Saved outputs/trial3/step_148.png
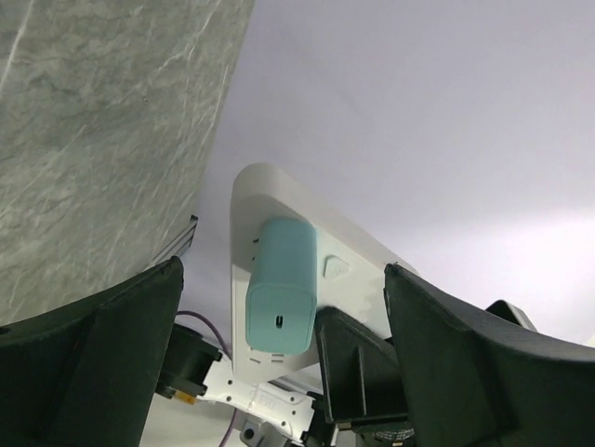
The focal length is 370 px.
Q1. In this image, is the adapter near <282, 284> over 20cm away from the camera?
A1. no

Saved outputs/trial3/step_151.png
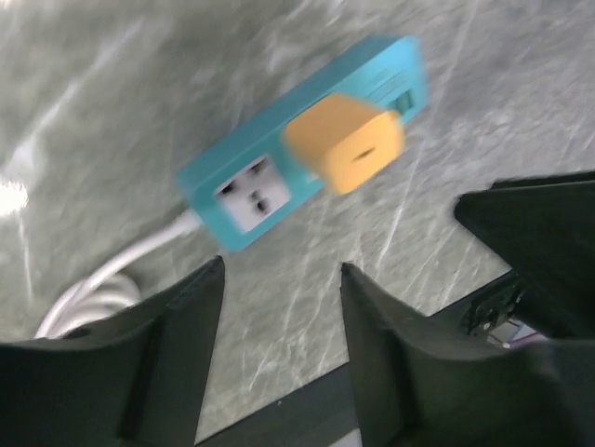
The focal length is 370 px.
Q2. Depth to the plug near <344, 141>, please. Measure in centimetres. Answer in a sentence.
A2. The z-distance from the camera to the plug near <344, 141> is 16cm.

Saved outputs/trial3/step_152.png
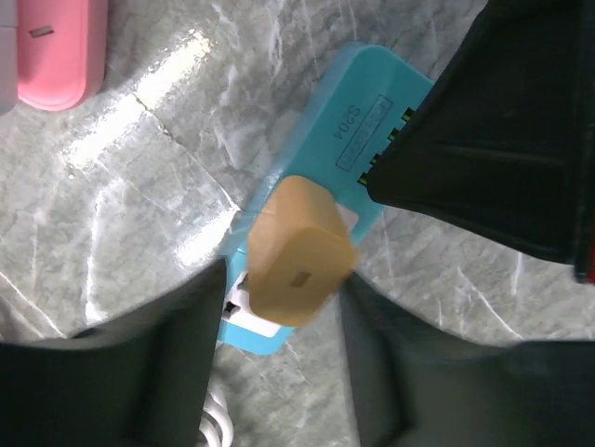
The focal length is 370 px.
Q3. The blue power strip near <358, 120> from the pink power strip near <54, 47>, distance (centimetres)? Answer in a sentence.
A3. From the blue power strip near <358, 120> to the pink power strip near <54, 47> it is 11cm.

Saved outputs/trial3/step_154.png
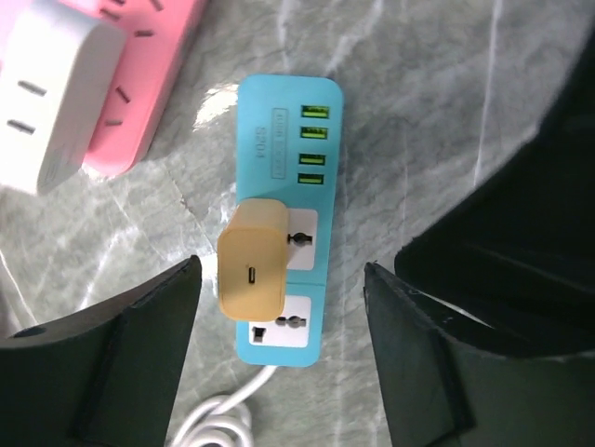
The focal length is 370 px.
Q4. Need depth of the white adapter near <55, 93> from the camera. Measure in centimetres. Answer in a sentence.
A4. Relative to the camera, the white adapter near <55, 93> sits at a depth of 11cm.

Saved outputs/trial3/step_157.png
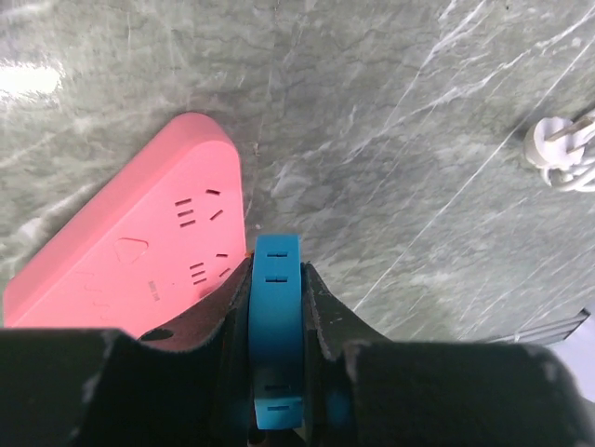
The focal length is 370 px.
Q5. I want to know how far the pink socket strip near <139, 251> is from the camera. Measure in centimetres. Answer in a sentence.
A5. The distance between the lens and the pink socket strip near <139, 251> is 16cm.

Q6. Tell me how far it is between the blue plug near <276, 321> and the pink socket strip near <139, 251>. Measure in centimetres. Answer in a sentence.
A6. The distance of the blue plug near <276, 321> from the pink socket strip near <139, 251> is about 10cm.

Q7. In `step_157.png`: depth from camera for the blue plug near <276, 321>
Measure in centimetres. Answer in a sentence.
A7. The distance between the lens and the blue plug near <276, 321> is 9cm.

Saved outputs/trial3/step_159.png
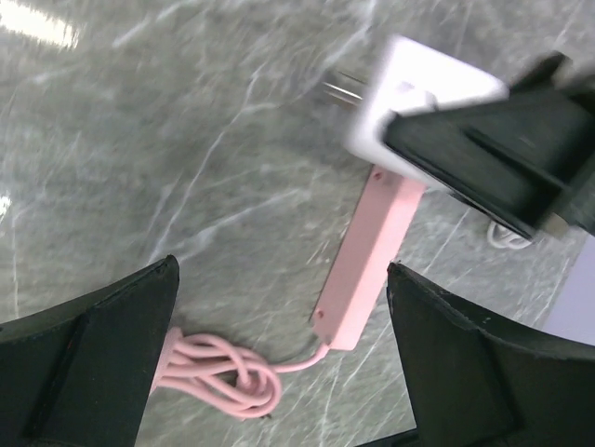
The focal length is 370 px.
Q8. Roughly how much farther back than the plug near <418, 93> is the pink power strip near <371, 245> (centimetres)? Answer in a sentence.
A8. The depth gap between the plug near <418, 93> and the farther pink power strip near <371, 245> is 14cm.

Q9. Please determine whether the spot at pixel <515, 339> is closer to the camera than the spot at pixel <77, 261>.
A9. yes

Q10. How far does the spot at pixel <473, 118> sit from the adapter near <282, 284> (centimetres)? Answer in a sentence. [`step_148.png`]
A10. The straight-line distance between the adapter near <282, 284> and the spot at pixel <473, 118> is 57cm.

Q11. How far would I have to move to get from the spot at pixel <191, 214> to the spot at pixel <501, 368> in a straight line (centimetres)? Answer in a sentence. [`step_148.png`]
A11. The distance from the spot at pixel <191, 214> to the spot at pixel <501, 368> is 68cm.

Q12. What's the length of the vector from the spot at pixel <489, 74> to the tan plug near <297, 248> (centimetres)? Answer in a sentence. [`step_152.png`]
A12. The spot at pixel <489, 74> and the tan plug near <297, 248> sit about 7cm from each other.

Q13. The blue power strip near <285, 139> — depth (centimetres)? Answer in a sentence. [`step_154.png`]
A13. The blue power strip near <285, 139> has a depth from the camera of 17cm.

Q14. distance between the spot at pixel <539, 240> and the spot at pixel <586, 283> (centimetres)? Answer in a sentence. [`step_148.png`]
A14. A string stretched from the spot at pixel <539, 240> to the spot at pixel <586, 283> would measure 15cm.

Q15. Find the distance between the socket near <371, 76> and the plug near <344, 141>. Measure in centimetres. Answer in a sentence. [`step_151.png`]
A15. The straight-line distance between the socket near <371, 76> and the plug near <344, 141> is 7cm.

